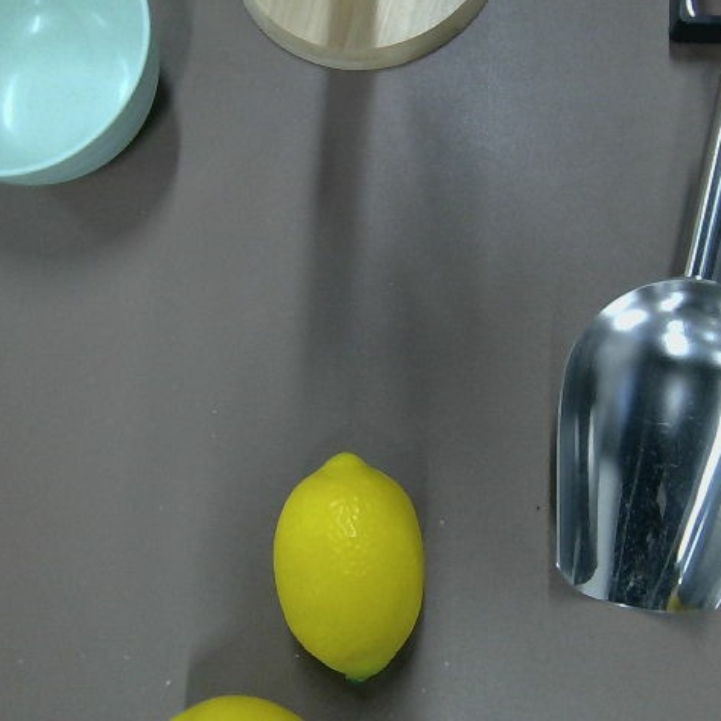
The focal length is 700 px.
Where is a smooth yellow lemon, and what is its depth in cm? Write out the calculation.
Pixel: (347, 557)
Endpoints: (349, 454), (349, 677)
Apparent size = 677 - 454 = 223 px
True size ≈ 9.1 cm
Depth = focal length × true size / apparent size = 700 × 9.1 / 223 = 28.6 cm
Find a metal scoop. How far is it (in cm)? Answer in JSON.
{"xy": [682, 402], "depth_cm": 30.5}
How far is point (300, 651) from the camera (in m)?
0.336
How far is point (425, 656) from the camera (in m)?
0.329
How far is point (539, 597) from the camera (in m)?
0.327
